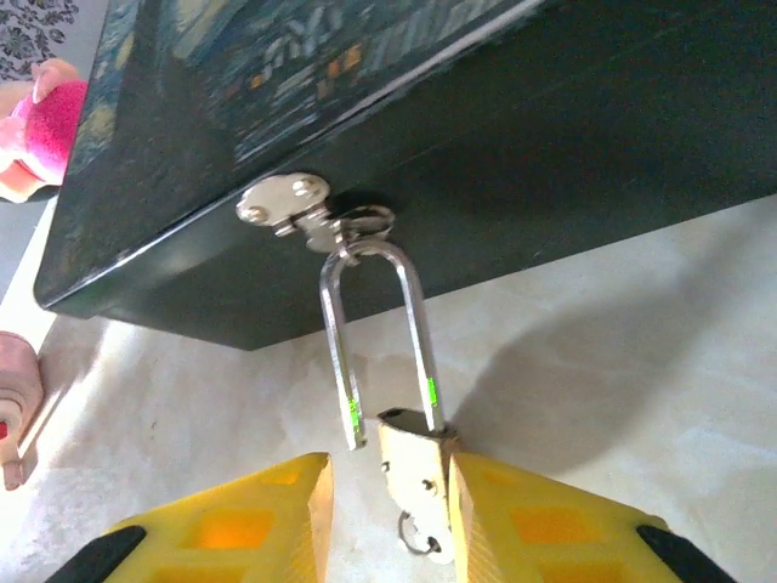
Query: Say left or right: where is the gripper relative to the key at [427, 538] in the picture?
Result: left
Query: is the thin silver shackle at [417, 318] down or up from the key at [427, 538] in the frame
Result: up
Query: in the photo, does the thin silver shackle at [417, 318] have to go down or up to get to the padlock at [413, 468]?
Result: down
